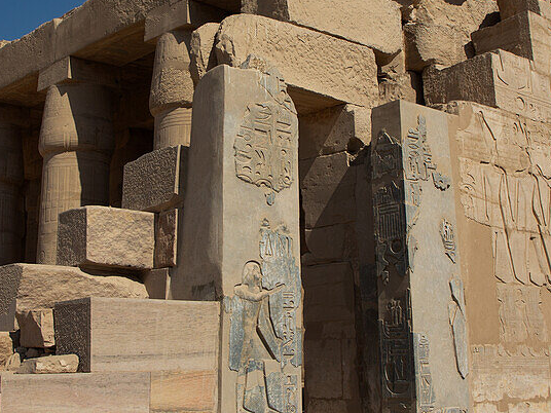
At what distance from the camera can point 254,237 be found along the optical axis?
518 centimetres

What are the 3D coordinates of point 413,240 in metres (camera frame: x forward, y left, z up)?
(6.01, -0.95, -0.23)

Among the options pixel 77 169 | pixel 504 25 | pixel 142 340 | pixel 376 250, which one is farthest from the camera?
pixel 77 169

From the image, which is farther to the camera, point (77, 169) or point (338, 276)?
point (77, 169)

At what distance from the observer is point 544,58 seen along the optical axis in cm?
789

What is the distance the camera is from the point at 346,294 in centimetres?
652

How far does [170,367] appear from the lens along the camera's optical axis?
472cm

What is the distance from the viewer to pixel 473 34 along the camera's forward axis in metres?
8.39

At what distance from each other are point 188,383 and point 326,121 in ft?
9.26

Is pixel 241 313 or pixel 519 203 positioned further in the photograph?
pixel 519 203

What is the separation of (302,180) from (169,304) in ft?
8.21

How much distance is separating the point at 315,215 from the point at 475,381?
1724 mm

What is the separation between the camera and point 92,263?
218 inches

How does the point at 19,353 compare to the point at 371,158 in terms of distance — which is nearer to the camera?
the point at 19,353

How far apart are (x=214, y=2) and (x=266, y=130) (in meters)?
3.26

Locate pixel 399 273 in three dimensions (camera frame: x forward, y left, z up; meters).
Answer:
(5.98, -0.84, -0.45)

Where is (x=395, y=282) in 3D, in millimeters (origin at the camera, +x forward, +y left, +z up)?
(5988, -817, -511)

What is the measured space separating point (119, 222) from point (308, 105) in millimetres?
1969

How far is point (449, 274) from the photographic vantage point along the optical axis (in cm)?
620

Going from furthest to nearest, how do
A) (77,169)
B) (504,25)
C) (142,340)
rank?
(77,169) → (504,25) → (142,340)

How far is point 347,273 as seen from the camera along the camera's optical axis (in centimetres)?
655

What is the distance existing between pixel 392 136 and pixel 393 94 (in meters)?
1.45

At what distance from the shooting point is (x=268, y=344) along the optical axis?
5111mm
